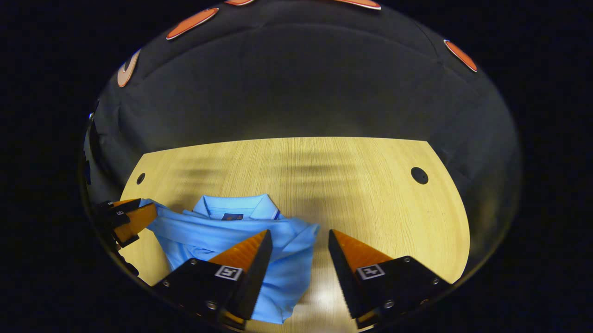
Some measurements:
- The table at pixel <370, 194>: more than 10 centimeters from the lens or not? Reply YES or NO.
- YES
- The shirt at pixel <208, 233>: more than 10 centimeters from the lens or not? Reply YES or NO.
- YES
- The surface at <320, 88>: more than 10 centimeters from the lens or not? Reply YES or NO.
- YES
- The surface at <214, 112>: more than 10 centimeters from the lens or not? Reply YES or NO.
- YES
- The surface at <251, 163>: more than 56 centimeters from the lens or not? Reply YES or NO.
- NO
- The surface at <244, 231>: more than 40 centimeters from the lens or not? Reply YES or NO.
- NO
